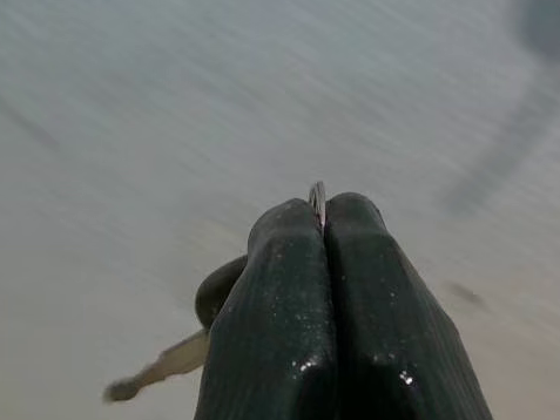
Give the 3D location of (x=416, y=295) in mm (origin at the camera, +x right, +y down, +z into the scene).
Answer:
(19, 12, 66)

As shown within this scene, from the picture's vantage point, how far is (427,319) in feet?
0.205

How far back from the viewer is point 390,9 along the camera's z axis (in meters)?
0.171

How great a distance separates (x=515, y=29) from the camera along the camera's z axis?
0.159 meters

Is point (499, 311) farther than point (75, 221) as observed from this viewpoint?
No

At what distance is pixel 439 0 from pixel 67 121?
0.179 metres

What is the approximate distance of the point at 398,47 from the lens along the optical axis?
0.174 metres

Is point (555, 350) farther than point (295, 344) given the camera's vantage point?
Yes

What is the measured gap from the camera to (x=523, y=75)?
0.163 meters

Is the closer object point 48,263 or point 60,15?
point 60,15

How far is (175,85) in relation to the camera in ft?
0.685

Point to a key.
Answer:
(159,370)

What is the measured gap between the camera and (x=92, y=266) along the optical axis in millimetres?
254

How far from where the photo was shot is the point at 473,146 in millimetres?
176

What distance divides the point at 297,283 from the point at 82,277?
0.733 ft

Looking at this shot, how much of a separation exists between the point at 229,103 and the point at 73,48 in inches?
3.25

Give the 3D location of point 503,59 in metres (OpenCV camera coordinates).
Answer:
(0.078, -0.053, 0.164)

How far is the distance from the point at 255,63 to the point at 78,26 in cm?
8.9
